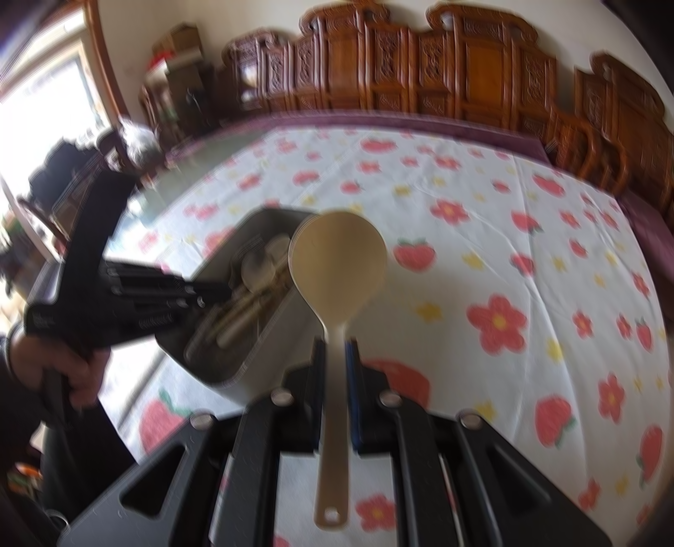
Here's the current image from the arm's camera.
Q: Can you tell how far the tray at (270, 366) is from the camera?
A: 21.0 centimeters
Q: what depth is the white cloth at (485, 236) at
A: 29.7 centimeters
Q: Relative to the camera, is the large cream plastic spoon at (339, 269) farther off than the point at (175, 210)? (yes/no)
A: no
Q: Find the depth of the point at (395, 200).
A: 36.6 centimeters
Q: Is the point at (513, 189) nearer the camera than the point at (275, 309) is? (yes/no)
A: no
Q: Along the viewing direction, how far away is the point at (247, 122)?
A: 135.7 centimeters
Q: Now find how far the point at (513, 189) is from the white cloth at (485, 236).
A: 16.9 centimeters
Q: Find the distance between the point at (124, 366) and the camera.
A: 24.9 centimeters
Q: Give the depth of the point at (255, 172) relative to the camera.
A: 51.2 centimeters
